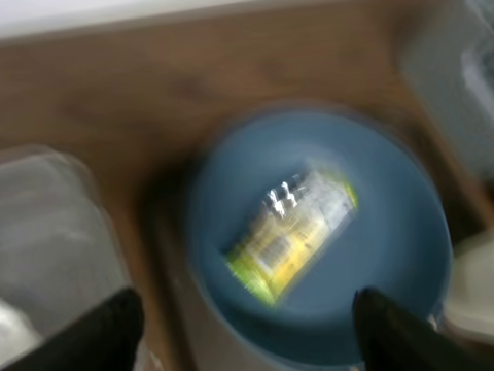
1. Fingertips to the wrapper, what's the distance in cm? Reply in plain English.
It's 16.5 cm.
